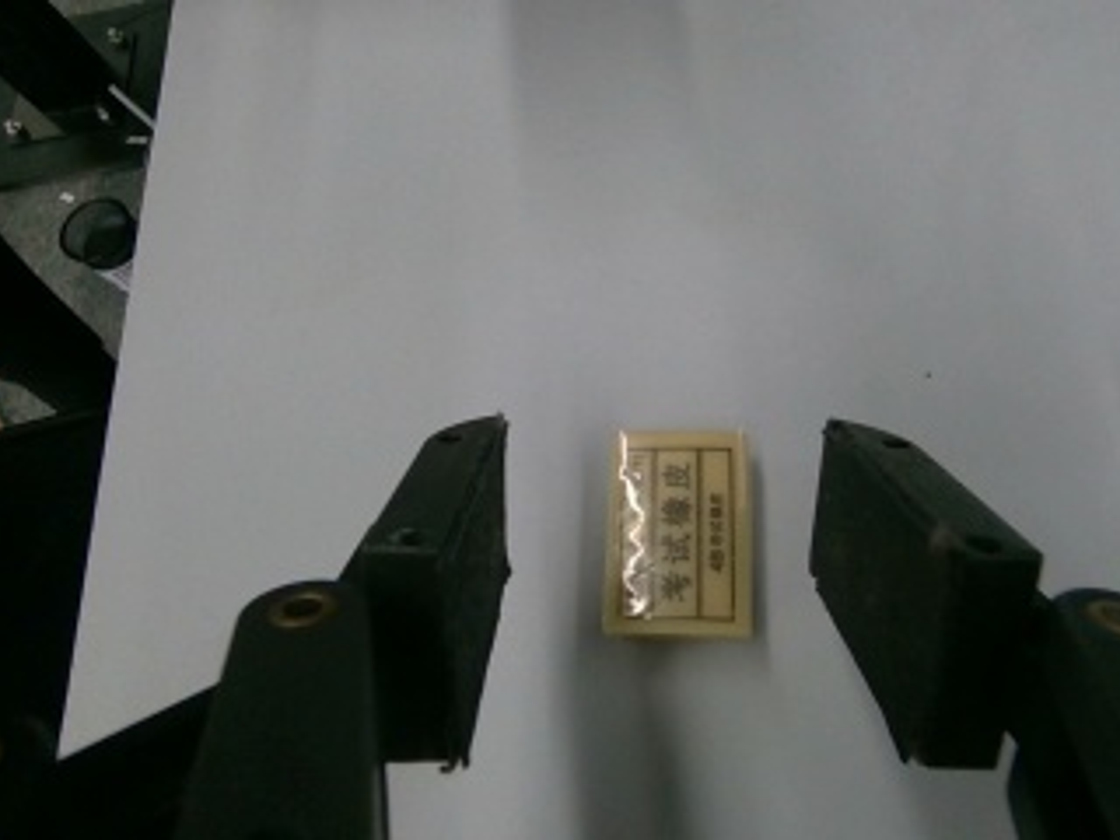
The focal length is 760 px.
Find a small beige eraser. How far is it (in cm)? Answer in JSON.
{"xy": [677, 565], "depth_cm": 11.8}
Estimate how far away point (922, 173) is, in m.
0.148
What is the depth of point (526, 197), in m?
0.160
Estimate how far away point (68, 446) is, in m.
0.357
